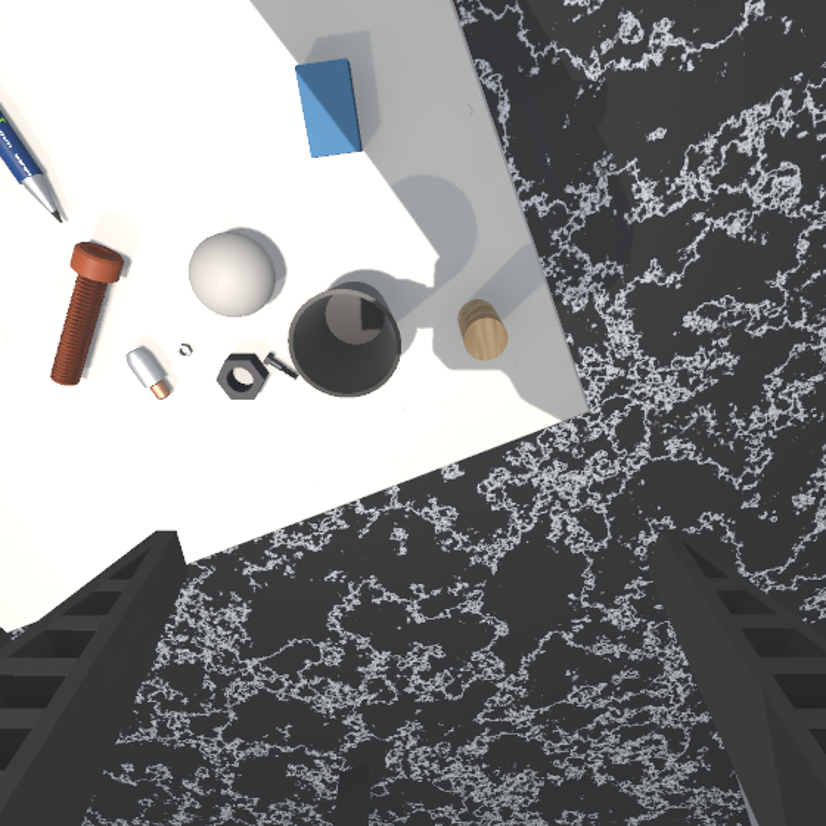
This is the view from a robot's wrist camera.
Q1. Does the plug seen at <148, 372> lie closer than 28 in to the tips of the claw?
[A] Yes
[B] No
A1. [A]

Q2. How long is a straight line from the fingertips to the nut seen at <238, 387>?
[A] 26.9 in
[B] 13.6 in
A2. [B]

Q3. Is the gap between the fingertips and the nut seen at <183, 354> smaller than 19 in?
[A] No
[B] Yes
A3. [B]

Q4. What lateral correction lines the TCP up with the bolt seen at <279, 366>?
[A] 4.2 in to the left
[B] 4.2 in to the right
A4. [A]

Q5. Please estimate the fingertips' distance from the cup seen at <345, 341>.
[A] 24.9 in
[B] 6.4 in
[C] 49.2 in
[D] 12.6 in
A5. [D]

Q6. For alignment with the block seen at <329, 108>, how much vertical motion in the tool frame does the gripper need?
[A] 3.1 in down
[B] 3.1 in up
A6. [B]

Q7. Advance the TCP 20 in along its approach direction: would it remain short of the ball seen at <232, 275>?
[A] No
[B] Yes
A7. [A]

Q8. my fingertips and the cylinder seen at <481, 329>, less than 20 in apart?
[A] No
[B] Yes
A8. [B]

